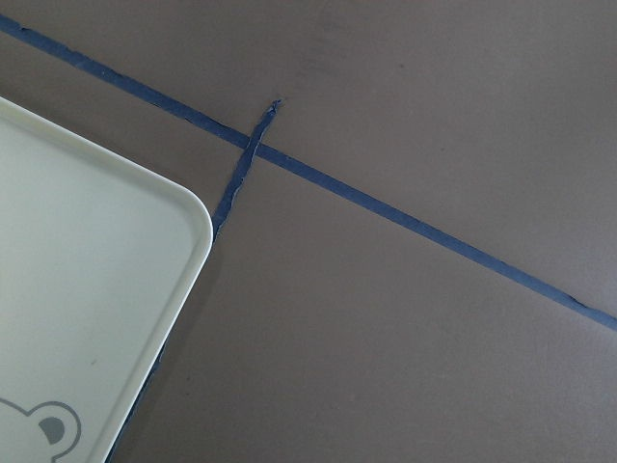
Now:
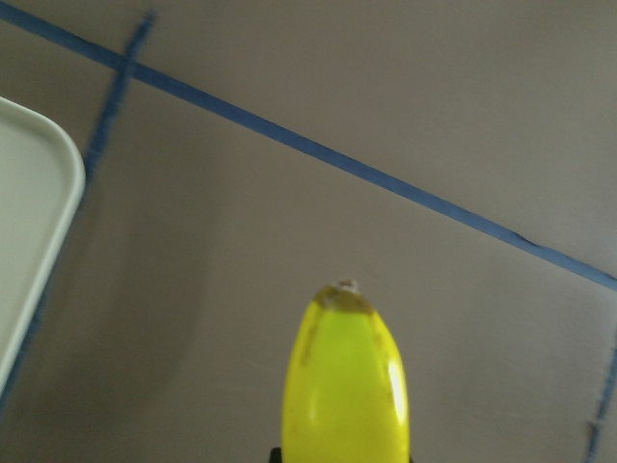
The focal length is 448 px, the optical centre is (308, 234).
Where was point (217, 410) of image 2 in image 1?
[313, 447]
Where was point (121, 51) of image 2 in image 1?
[249, 133]
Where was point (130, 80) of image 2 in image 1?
[254, 157]
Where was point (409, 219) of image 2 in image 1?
[479, 281]
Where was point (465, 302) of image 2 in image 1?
[525, 356]
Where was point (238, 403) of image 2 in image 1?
[331, 442]
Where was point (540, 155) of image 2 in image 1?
[590, 228]
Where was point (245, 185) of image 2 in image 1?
[343, 249]
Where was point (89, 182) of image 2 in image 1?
[214, 243]
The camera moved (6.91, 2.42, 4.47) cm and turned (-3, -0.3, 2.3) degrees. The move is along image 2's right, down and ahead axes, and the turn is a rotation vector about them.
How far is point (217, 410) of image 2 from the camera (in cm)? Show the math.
Match in image 1: (313, 447)
Lens distortion: small
With the camera's turn undone = (313, 447) rotated by (3, 0.3, -2.3) degrees = (323, 419)
Disparity in x = 323 − 217 = 106 px
Pixels from centre = 323 − 308 = 15 px
Depth = (focal length × move right − pixels from centre × move ahead) ÷ disparity = (448 × 6.91 − 15 × 4.47) ÷ 106 = (3095.68 − 67.05) ÷ 106 = 3028.63 ÷ 106 = 28.6 cm
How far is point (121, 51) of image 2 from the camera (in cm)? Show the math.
Match in image 1: (249, 133)
Lens distortion: small
With the camera's turn undone = (249, 133) rotated by (3, 0.3, -2.3) degrees = (246, 111)
Disparity in x = 246 − 121 = 125 px
Pixels from centre = 246 − 308 = -62 px
Depth = (focal length × move right − pixels from centre × move ahead) ÷ disparity = (448 × 6.91 − (-62) × 4.47) ÷ 125 = (3095.68 − (-277.14)) ÷ 125 = 3372.82 ÷ 125 = 27.0 cm
